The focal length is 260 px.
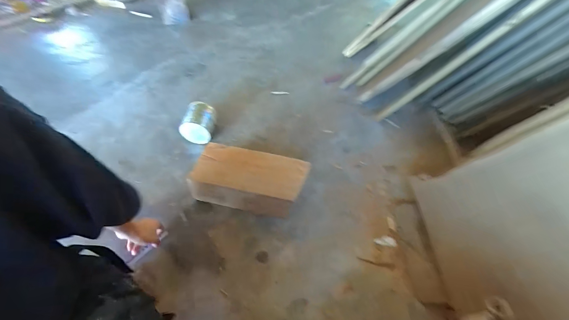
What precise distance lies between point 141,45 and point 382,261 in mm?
1511

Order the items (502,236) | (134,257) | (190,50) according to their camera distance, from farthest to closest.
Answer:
(190,50), (134,257), (502,236)

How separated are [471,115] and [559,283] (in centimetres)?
61.5

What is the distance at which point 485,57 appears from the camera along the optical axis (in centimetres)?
81.4

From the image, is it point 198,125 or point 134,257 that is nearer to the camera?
point 134,257

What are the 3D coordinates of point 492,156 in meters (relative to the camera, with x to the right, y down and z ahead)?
(0.458, -0.007, 0.567)

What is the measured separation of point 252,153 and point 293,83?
1.976ft

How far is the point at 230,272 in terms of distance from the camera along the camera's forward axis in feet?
2.171

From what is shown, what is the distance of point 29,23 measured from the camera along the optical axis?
1.396 meters

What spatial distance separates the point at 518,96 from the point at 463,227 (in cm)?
49.8

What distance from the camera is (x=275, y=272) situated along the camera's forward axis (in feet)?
2.172

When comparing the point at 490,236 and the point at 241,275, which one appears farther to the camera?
the point at 241,275

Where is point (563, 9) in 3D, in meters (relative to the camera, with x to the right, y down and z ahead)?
(0.695, -0.376, 0.641)

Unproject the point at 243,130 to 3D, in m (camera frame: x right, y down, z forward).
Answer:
(-0.151, -0.108, 0.953)

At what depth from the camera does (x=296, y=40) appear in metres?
1.368

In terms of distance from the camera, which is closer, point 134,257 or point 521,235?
point 521,235

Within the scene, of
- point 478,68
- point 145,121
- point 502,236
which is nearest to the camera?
point 502,236

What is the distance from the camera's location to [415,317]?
60.3 cm

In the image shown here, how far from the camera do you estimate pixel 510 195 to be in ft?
1.696

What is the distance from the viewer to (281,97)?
1170 millimetres

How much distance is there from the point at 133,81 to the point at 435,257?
1.331 metres

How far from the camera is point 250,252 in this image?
0.692 m

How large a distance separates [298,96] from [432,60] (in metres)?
0.556
